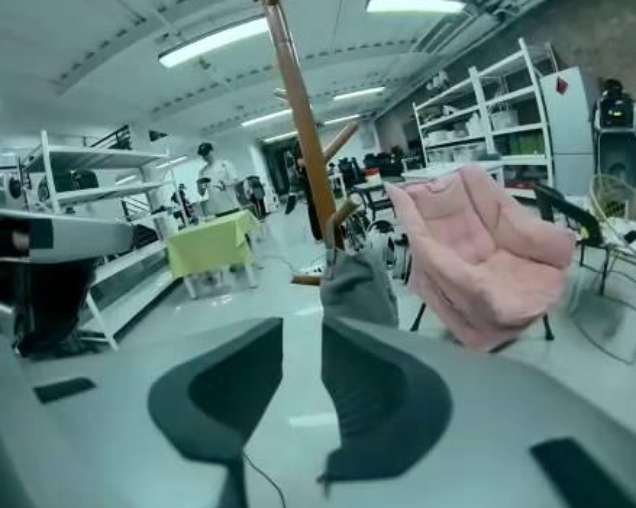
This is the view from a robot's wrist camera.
### Range to the spot at pixel <410, 60>?
roughly 9.6 feet

### Range to the spot at pixel <258, 117>?
roughly 12.8 feet

### I'm trying to tell which is farther from the camera, the spot at pixel <320, 31> or the spot at pixel <436, 214>.
the spot at pixel <320, 31>

### The spot at pixel <351, 83> — depth?
roughly 12.2 feet

### Distance between the spot at pixel <436, 120> and the spot at pixel <436, 214> please
roughly 11.0 feet

### For the spot at pixel <436, 120> and the spot at pixel <391, 110>, whose distance to the camera is larger?
the spot at pixel <391, 110>

